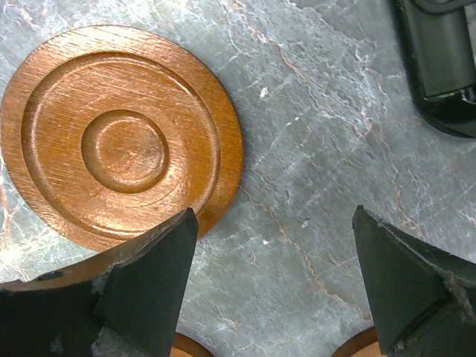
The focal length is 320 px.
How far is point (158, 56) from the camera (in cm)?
13.8
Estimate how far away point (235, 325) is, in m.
0.193
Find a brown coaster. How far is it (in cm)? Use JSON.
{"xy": [120, 137], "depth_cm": 15.1}
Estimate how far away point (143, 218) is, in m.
0.161
